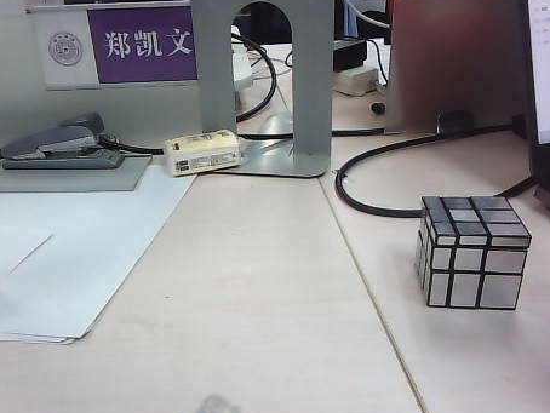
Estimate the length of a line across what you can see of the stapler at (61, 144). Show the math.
True size ~ 5.2 cm
Edges: (61, 122), (61, 168)
Size in pixels = 168 - 122 = 46 px
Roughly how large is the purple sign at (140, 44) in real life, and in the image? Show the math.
True size ~ 11.0 cm
Edges: (94, 46), (193, 42)
Size in pixels = sqrt((193 - 94)**2 + (46 - 42)**2) = 99 px
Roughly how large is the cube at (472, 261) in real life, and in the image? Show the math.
True size ~ 7.9 cm
Edges: (470, 308), (475, 197)
Size in pixels = sqrt((475 - 470)**2 + (308 - 197)**2) = 111 px
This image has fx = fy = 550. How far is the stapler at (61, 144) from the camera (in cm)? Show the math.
Depth = focal length * true size / size in pixels = 550 * 5.2 / 46 = 62.2 cm
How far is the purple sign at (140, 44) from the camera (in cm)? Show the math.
Depth = focal length * true size / size in pixels = 550 * 11.0 / 99 = 61.1 cm
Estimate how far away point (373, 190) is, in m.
0.547
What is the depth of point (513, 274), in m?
0.360
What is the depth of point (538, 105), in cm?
49.3
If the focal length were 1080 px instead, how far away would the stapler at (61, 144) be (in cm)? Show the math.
Depth = focal length * true size / size in pixels = 1080 * 5.2 / 46 = 122.1 cm
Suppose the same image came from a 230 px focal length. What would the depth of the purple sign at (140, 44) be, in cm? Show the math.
Depth = focal length * true size / size in pixels = 230 * 11.0 / 99 = 25.6 cm
